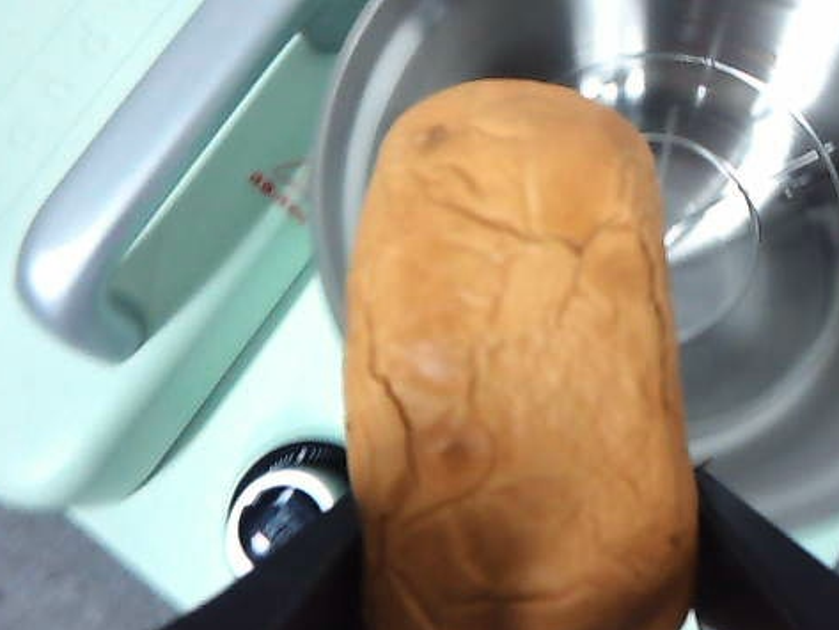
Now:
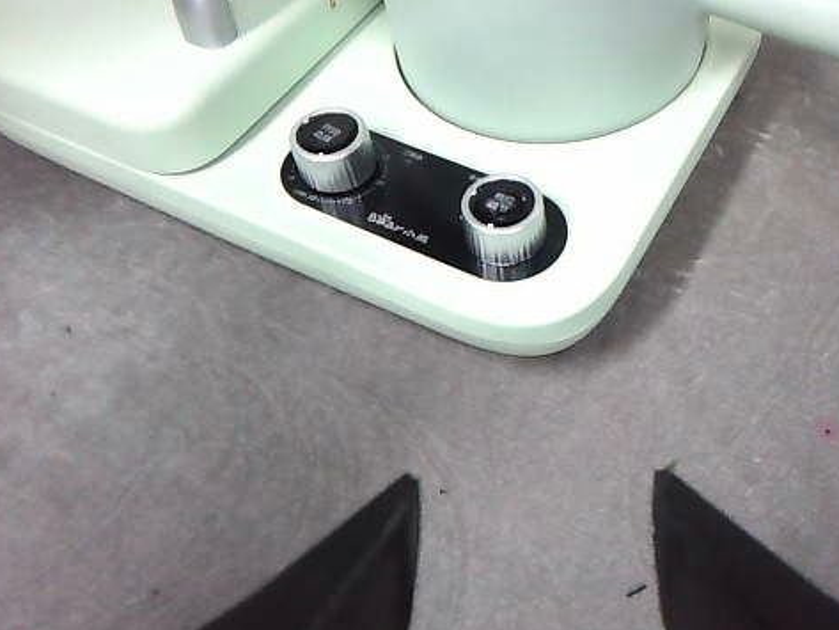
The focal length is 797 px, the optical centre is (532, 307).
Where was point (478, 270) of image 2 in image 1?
out of view
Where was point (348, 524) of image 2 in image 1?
on the gripper
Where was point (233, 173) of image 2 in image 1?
[161, 504]
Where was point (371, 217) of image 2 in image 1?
out of view
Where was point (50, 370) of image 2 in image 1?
out of view
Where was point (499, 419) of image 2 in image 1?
out of view
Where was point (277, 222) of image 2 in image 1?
hidden
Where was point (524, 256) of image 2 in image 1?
out of view
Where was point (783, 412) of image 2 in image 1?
out of view
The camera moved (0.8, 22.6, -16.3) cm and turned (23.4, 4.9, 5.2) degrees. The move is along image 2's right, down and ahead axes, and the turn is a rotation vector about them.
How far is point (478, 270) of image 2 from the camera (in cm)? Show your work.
In image 1: out of view, so can't triangulate
Depth: about 32.1 cm
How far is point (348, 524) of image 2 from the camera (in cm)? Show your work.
In image 1: it moves with the camera, so can't triangulate
Depth: about 10.3 cm
